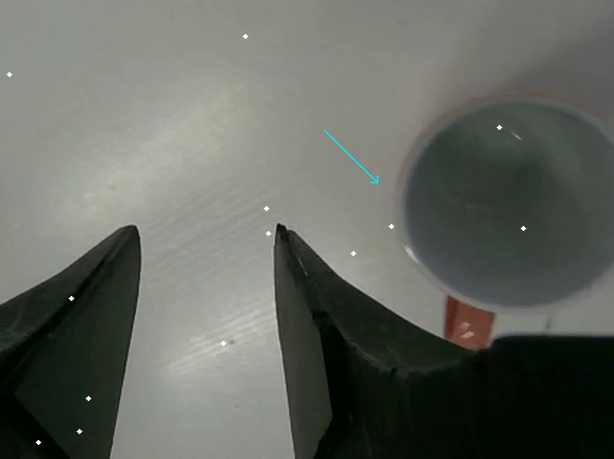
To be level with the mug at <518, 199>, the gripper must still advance 9 centimeters.
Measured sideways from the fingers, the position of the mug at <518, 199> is 15 centimeters to the right.
